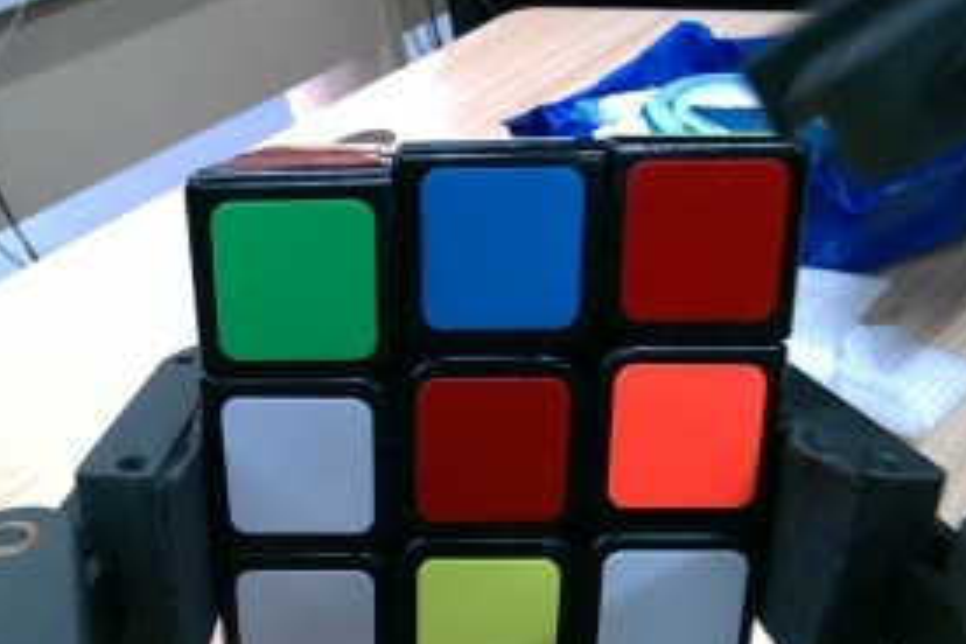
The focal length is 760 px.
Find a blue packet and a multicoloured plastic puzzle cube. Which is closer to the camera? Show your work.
Blue packet: at (876, 222), depth ≈ 25.0 cm
Multicoloured plastic puzzle cube: at (495, 309), depth ≈ 7.9 cm
Depths: 7.9 < 25.0
Closer to the camera: multicoloured plastic puzzle cube
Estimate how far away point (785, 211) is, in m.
0.08
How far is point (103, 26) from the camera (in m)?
1.44
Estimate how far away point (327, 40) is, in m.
1.76
